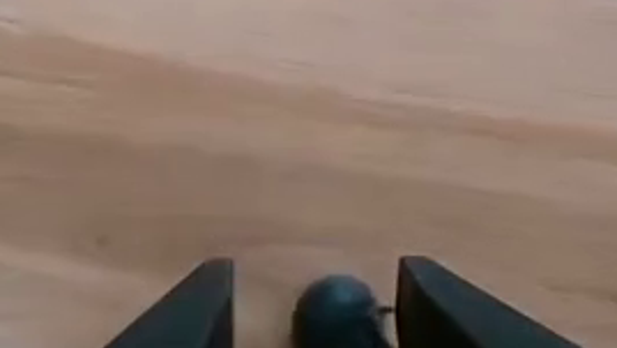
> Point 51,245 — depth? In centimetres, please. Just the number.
11.5
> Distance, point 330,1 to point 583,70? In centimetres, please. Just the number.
4.9
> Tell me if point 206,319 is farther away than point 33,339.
no
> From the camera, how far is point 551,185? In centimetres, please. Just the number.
13.5
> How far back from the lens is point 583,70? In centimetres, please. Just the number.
14.1
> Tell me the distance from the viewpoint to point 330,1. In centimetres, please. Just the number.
13.4
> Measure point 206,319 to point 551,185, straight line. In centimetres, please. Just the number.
7.6
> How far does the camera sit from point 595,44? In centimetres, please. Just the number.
14.3
